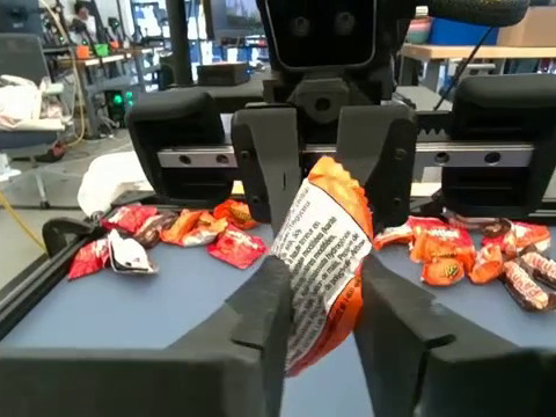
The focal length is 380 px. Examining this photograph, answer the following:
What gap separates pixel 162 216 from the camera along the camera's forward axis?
587 mm

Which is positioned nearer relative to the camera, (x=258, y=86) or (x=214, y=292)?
(x=214, y=292)

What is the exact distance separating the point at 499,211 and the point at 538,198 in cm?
1.6

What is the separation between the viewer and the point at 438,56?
2009 millimetres

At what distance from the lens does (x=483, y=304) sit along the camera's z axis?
1.350 ft

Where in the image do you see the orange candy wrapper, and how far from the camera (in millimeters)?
(317, 257), 96 millimeters

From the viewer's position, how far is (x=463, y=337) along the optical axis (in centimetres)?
6.0

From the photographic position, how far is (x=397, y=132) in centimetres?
14.4

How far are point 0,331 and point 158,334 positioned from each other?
0.534 feet

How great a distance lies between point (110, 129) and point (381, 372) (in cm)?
483.4

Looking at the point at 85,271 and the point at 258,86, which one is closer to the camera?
the point at 85,271

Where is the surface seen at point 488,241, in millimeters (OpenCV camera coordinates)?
(294, 46, 517)

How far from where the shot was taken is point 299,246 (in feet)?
0.321

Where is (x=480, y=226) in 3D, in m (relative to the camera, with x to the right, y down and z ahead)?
(0.294, 0.026, 0.539)

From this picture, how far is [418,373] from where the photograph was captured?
0.060 m

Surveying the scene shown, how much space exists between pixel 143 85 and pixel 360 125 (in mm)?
5359

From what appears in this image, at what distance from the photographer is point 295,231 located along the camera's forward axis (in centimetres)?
9.9

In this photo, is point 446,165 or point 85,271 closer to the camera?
point 446,165
